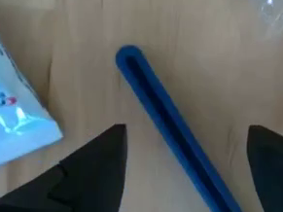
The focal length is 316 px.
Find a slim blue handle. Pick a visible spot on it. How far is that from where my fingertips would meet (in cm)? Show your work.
Where the fingertips would meet: pixel (191, 138), depth: about 10.9 cm
Slim blue handle: pixel (167, 122), depth: about 11.9 cm
Ahead = object depth - fingertip depth = 11.9 - 10.9 = 1.0 cm
Right of the fingertips: about -0.8 cm
Down from the fingertips: about -0.5 cm
Distance = sqrt(ahead^2 + right^2 + down^2) = sqrt(1.0^2 + (-0.8)^2 + (-0.5)^2) = 1.4 cm
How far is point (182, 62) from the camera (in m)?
0.119
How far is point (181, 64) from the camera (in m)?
0.119
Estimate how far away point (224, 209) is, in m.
0.125
